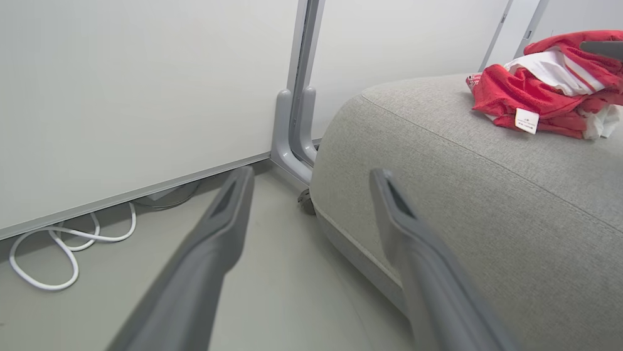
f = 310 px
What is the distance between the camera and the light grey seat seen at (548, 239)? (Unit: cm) ~29.3 cm.
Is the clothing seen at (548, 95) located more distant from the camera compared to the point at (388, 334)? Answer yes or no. No.
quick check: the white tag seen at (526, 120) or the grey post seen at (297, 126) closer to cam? The white tag.
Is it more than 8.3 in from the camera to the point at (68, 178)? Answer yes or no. Yes.
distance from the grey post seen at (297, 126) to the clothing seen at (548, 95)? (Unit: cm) ~54.5 cm.
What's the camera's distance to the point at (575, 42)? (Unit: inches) ~13.8 in.
